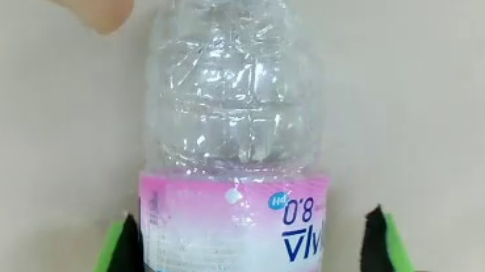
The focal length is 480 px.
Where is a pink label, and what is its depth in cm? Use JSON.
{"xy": [231, 238], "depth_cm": 12.1}
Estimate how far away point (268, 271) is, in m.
0.122
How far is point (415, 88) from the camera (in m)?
0.177
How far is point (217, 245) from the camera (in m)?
0.121
